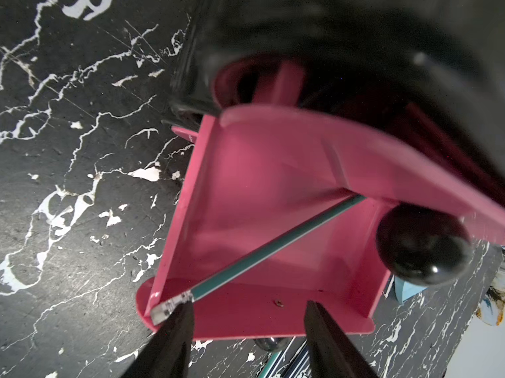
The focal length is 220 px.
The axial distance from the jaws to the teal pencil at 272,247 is 4 cm.
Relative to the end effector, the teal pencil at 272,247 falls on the right.
